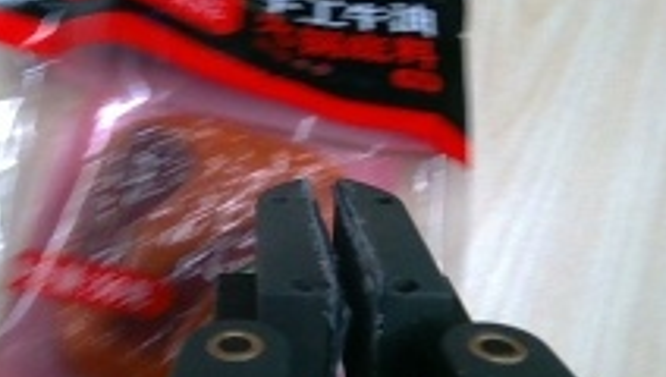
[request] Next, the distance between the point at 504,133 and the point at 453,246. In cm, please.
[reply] 3.7
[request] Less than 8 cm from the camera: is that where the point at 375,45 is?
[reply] no
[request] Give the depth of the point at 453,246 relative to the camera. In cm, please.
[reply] 16.5
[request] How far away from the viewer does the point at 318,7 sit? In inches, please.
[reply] 6.4
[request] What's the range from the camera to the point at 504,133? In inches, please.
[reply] 7.2
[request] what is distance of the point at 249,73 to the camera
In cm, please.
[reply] 14.7
